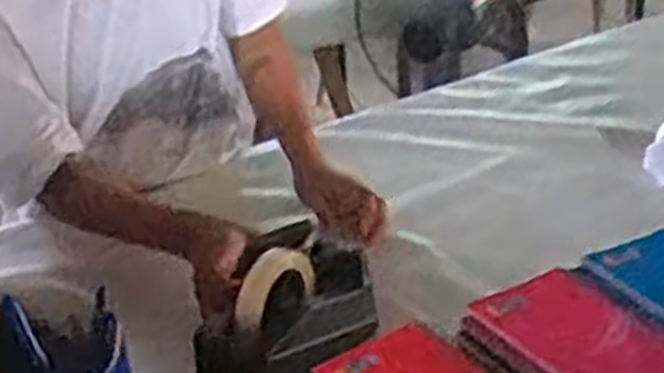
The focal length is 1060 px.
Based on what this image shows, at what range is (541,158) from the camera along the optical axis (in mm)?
1312

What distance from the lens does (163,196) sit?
1.199 meters

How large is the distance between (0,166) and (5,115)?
5.4 cm

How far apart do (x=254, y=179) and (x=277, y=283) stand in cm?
40.5

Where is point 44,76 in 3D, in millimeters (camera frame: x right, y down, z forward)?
(-292, -112, 1083)

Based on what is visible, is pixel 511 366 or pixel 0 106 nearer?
pixel 511 366

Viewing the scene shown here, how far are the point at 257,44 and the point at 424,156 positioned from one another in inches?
11.30

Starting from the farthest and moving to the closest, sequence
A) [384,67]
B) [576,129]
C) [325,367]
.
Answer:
[384,67] > [576,129] > [325,367]

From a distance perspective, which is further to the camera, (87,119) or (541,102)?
(541,102)

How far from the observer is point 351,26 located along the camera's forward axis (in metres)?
2.133

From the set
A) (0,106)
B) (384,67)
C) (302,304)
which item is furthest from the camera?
(384,67)

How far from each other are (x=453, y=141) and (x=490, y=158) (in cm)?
6.3

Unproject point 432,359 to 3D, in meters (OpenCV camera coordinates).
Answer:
(0.059, 0.101, 0.620)

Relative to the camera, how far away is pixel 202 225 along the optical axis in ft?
3.337

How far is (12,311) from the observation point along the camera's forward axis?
78.3 cm

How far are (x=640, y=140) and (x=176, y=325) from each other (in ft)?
2.019

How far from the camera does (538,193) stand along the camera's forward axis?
123.8cm

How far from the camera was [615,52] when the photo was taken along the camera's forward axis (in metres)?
1.659

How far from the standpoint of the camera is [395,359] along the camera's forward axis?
623 millimetres

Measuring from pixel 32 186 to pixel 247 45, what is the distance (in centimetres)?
30.9

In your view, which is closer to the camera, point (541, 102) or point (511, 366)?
point (511, 366)

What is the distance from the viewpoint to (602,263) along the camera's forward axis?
73.9cm

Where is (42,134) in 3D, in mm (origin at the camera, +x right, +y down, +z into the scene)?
(-295, -53, 1085)
